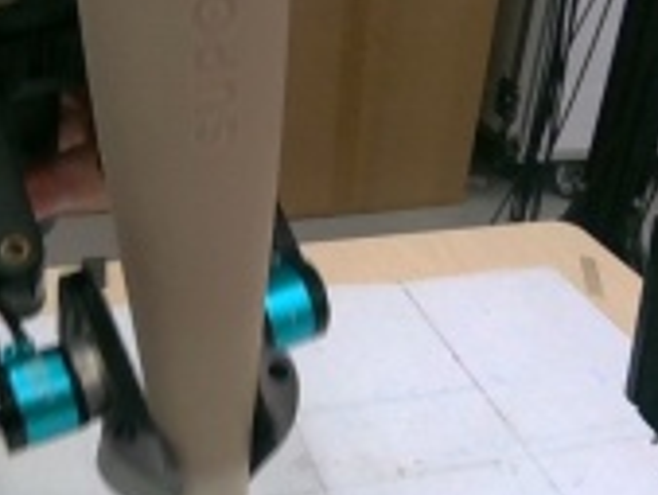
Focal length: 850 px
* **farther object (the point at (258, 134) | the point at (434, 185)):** the point at (434, 185)
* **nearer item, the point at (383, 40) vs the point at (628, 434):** the point at (628, 434)
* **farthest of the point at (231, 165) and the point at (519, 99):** the point at (519, 99)
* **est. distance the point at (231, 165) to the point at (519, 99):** 2.20 m
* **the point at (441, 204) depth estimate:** 2.22 m
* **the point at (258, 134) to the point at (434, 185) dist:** 2.10 m
